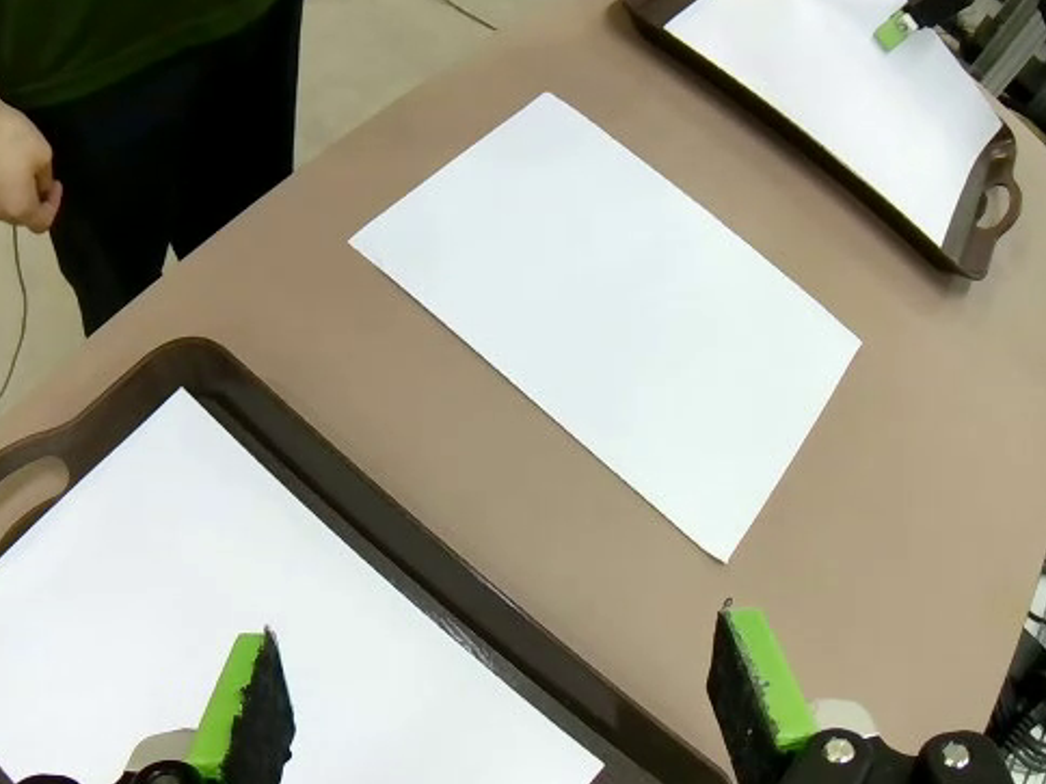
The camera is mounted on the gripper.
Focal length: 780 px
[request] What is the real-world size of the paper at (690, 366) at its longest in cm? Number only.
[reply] 29.6
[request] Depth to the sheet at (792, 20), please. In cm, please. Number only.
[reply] 66.5
